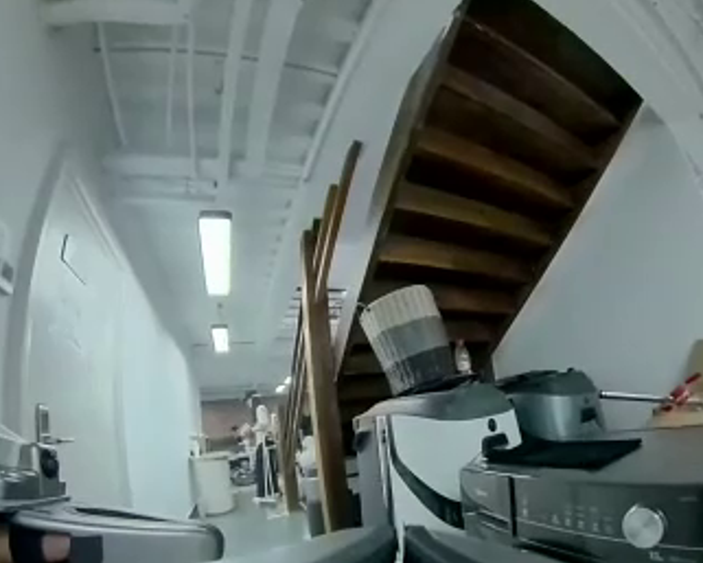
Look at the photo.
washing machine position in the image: <634, 520>
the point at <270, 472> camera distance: 3.66 meters.
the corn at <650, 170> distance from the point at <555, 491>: No corn visible.
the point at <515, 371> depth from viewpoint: 2.11 meters.
